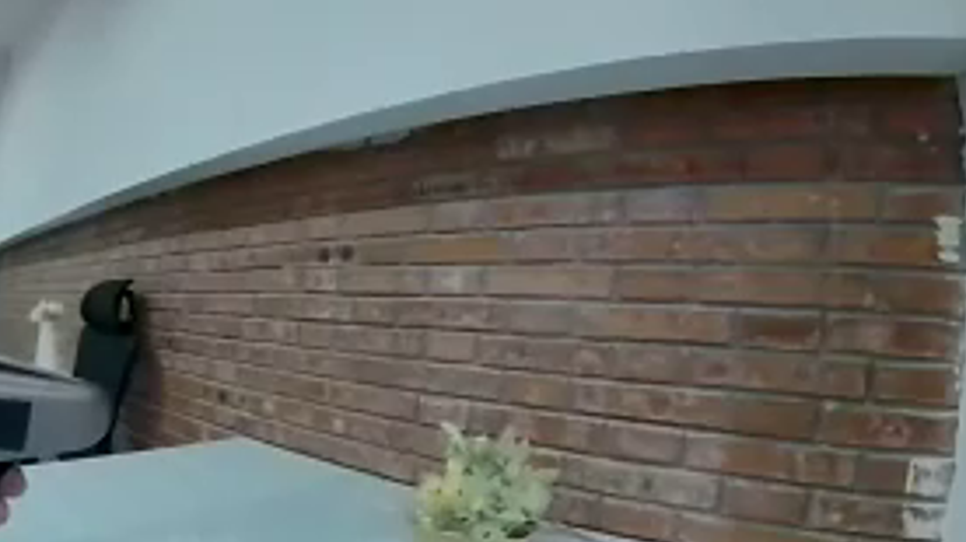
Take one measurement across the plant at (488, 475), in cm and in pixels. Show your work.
True size: about 14.1 cm
Endpoints: (476, 539), (497, 433)
Size in the image = sqrt((497 - 476)^2 + (539 - 433)^2) = 108 px
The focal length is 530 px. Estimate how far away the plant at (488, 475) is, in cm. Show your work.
Depth = focal length * true size / size in the image = 530 * 14.1 / 108 = 69.2 cm
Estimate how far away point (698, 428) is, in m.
0.71
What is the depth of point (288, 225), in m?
1.14
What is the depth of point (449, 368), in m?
0.91
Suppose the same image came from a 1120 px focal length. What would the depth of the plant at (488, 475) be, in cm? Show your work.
Depth = focal length * true size / size in the image = 1120 * 14.1 / 108 = 146.2 cm
